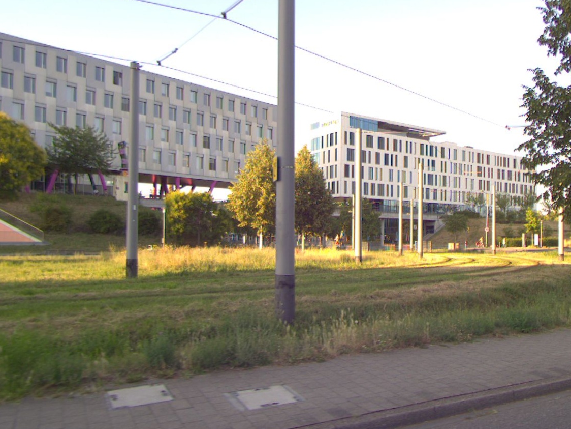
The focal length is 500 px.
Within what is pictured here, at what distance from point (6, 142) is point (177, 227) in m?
19.4

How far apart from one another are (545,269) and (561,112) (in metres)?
6.47

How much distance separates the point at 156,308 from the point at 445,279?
288 inches

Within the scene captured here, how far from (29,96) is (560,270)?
75.4 meters

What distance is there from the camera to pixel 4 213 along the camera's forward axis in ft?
179

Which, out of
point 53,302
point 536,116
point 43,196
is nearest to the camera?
point 53,302

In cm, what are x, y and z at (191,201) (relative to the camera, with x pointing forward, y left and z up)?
(5633, 1004, 131)

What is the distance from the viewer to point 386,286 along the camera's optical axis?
35.5ft

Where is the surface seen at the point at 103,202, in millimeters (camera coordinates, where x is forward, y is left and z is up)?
(62721, 21406, 1258)

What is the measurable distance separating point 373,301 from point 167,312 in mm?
3712

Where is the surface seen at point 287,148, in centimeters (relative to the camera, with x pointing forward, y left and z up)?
(839, -5, 105)

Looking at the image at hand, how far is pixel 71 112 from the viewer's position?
78124mm

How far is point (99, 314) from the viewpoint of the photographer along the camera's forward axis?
25.5ft

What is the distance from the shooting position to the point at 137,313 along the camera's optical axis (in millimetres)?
7907

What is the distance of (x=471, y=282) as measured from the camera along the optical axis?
11789 mm

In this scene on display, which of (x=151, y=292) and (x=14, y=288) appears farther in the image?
(x=14, y=288)

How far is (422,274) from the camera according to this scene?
13.9 meters

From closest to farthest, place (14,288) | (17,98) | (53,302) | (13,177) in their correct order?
(53,302)
(14,288)
(13,177)
(17,98)

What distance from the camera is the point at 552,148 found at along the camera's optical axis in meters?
12.1

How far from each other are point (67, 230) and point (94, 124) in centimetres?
1838

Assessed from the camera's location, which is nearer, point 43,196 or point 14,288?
point 14,288

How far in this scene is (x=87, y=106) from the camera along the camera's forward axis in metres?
79.9

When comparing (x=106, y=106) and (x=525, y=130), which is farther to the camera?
(x=106, y=106)
